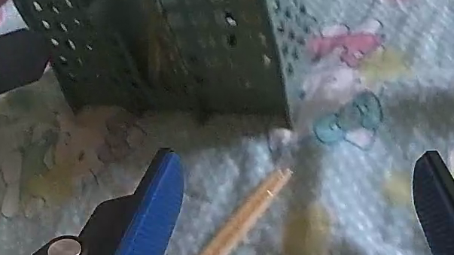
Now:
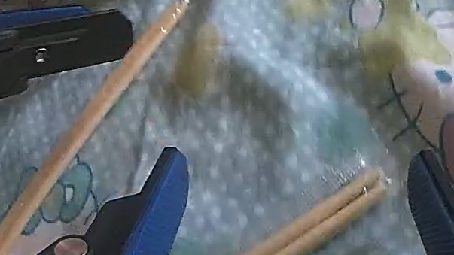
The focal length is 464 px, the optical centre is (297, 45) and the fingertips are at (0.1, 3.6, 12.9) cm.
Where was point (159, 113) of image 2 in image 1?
out of view
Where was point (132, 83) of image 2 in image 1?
[238, 245]
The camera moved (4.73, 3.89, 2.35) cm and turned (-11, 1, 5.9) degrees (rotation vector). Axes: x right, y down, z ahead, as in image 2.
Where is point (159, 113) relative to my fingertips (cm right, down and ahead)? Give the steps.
Match in image 1: out of view, so can't triangulate
Depth ≈ 17.3 cm
Right of the camera ≈ -5.3 cm
Down from the camera ≈ 2.7 cm
Offset = (right, down, depth) − fingertips = (-5.3, 2.7, 17.3) − (0.1, 3.6, 12.9) = (-5.4, -0.9, 4.4) cm
Between the fingers? no
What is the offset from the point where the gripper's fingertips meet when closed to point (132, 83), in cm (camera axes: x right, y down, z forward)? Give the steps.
Match in image 1: (238, 245)
Lens distortion: large, but it mostly cancels out here
With the camera's turn undone = (238, 245) rotated by (11, -1, -5.9) degrees = (249, 152)
Shift in x = 249 − 132 = 117 px
Pixels from centre = 249 − 297 = -48 px
Depth = (focal length × move right − pixels from centre × move ahead) ÷ shift = (464 × 4.73 − (-48) × 2.35) ÷ 117 = (2194.72 − (-112.8)) ÷ 117 = 2307.52 ÷ 117 = 19.7 cm
Right of the camera ≈ -7.4 cm
Down from the camera ≈ 1.7 cm
Offset = (right, down, depth) − fingertips = (-7.4, 1.7, 19.7) − (0.1, 3.6, 12.9) = (-7.5, -1.9, 6.8) cm
Between the fingers? no
